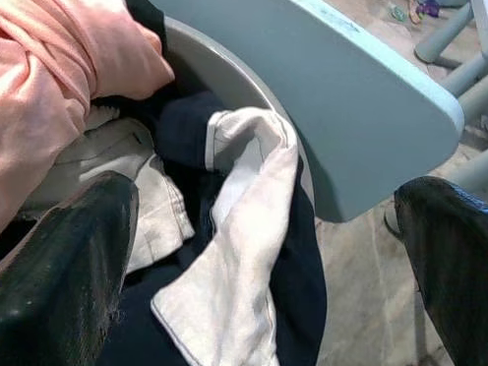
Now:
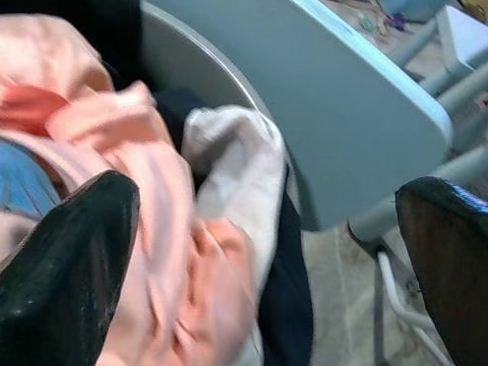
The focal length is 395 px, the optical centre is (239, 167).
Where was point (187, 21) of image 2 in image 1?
[207, 31]
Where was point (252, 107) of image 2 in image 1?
[268, 108]
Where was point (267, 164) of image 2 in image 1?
[280, 159]
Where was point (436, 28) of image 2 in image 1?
[471, 12]
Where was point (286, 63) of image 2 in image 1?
[300, 64]
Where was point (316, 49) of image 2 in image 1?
[326, 49]
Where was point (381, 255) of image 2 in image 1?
hidden
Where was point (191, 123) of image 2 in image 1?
[212, 125]
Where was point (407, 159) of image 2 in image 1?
[421, 149]
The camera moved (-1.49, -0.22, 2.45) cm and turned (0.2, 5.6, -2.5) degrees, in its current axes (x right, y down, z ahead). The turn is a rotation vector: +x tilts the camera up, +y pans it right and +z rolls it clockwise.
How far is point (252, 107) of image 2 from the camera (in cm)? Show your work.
In image 1: (268, 108)
Lens distortion: small
With the camera's turn undone = (268, 108) rotated by (-0.2, -5.6, 2.5) degrees = (232, 110)
Parallax in x = 232 - 252 = -20 px
Pixels from centre = 232 - 239 = -7 px
Depth = (focal length × move right - pixels from centre × move ahead) / parallax = (395 × (-1.49) - (-7) × 2.45) / (-20) = (-588.55 - (-17.15)) / (-20) = -571.4 / (-20) = 28.6 cm
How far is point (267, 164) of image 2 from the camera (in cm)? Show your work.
In image 1: (280, 159)
Lens distortion: small
With the camera's turn undone = (280, 159) rotated by (-0.2, -5.6, 2.5) degrees = (242, 161)
Parallax in x = 242 - 267 = -25 px
Pixels from centre = 242 - 239 = 3 px
Depth = (focal length × move right - pixels from centre × move ahead) / parallax = (395 × (-1.49) - 3 × 2.45) / (-25) = (-588.55 - 7.35) / (-25) = -595.9 / (-25) = 23.8 cm
